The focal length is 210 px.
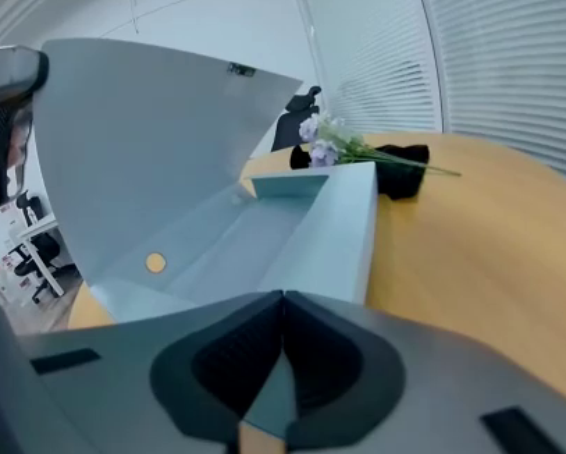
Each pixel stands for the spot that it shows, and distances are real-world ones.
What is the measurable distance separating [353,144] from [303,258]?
298 mm

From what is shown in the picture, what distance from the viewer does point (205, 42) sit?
123.6 cm

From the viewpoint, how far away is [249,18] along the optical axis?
3.844 feet

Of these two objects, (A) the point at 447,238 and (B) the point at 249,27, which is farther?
(B) the point at 249,27

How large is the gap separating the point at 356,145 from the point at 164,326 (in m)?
0.394

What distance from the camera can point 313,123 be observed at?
14.02 inches

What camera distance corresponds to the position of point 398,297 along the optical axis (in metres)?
0.165

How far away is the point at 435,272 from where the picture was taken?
170mm

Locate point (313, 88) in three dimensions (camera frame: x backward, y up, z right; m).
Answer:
(-1.117, 0.860, 0.190)

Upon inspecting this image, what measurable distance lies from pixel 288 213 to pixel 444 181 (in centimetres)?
26.9

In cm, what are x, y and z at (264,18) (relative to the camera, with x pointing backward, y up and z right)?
(-117.8, 165.1, -16.7)

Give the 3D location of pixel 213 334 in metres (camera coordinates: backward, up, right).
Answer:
(-0.075, -0.041, -0.026)

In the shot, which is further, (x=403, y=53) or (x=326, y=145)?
(x=403, y=53)

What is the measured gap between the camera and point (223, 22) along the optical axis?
117.2 cm

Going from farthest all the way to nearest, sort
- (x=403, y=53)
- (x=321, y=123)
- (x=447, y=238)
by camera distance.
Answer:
(x=403, y=53) > (x=321, y=123) > (x=447, y=238)

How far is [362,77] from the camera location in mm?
841

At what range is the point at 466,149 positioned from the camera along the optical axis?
14.65 inches

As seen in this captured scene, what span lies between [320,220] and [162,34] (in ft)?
6.917

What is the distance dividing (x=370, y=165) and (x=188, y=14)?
2036 mm

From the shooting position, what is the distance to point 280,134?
4.725ft

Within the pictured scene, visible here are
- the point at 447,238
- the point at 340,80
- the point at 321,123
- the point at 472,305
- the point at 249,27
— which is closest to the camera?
the point at 472,305

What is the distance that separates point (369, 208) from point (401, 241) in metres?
0.064

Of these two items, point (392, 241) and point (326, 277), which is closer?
point (326, 277)
